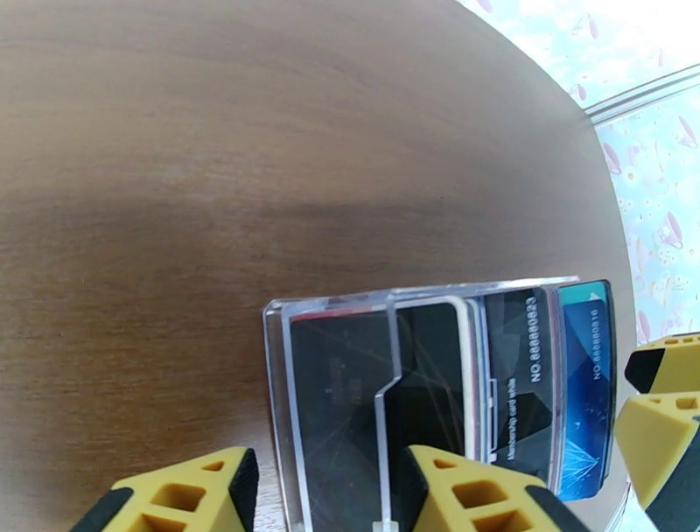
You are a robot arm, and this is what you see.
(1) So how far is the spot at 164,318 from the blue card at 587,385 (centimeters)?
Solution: 15.0 cm
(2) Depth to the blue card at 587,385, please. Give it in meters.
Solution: 0.108 m
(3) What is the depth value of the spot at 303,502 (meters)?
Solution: 0.103 m
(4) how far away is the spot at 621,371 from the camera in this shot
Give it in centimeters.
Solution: 35.7 cm
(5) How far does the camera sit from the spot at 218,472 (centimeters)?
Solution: 7.4 cm
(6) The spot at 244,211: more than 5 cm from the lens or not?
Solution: yes
